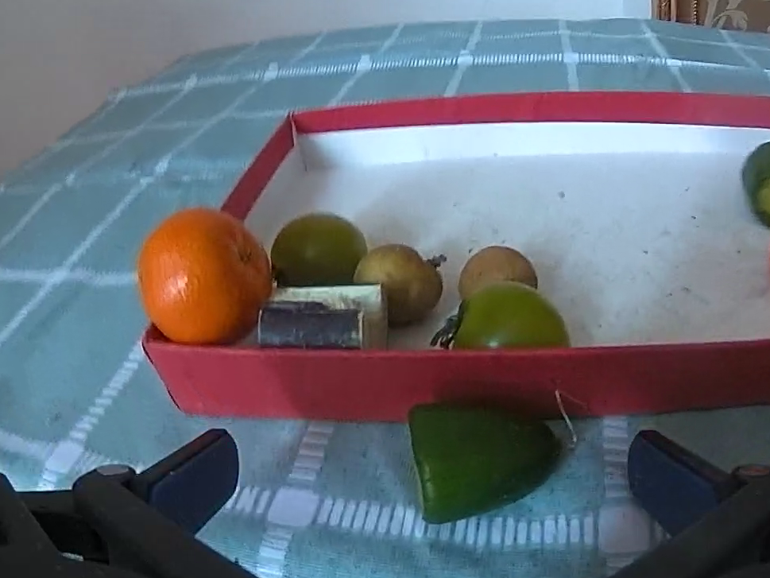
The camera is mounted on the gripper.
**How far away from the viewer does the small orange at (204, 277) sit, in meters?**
The camera is 0.159 m from the small orange at (204, 277).

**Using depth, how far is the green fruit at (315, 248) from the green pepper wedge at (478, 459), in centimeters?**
They're about 10.4 cm apart.

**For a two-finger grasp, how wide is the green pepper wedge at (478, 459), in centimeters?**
roughly 2.6 cm

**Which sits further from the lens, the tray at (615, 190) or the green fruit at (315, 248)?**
The tray is further.

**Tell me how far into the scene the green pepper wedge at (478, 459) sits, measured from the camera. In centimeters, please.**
Around 13.7 cm.

